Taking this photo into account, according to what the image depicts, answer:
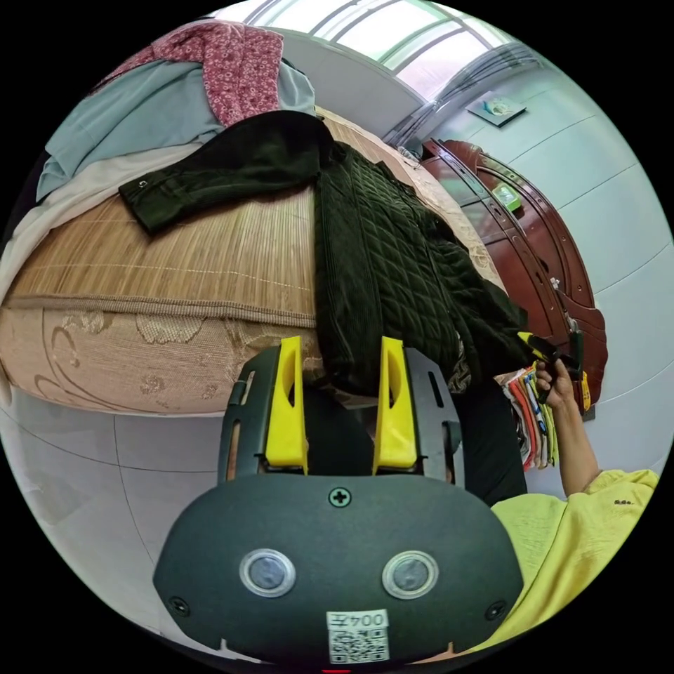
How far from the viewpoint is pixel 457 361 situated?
310mm

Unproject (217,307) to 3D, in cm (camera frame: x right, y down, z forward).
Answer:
(-9.1, -2.7, 13.2)

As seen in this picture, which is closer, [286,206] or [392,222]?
[286,206]

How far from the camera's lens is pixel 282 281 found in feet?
0.569

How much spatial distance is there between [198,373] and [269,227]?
16.5cm

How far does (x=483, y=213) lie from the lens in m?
0.784

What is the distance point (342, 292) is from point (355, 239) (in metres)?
0.106

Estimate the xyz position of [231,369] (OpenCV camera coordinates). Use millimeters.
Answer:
(-88, 21, 147)

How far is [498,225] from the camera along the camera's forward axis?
73.0 cm

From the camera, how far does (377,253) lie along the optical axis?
0.259 meters

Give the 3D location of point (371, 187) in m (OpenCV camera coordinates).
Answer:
(0.073, -0.358, 0.366)

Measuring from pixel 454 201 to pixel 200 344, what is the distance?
4.482ft

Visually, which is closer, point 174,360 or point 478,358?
point 174,360

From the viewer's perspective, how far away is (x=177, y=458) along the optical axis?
380 mm

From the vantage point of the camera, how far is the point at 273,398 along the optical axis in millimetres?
81

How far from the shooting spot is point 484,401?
37.8 cm

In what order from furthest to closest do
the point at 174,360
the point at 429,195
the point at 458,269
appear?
the point at 429,195, the point at 458,269, the point at 174,360

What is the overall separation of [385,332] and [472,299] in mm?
315

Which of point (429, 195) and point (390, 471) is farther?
point (429, 195)

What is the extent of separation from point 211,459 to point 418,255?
0.715 m

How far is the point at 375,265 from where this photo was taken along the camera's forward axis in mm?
244

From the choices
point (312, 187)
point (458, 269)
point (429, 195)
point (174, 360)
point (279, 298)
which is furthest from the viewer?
point (429, 195)

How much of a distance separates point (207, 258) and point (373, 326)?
0.171 meters
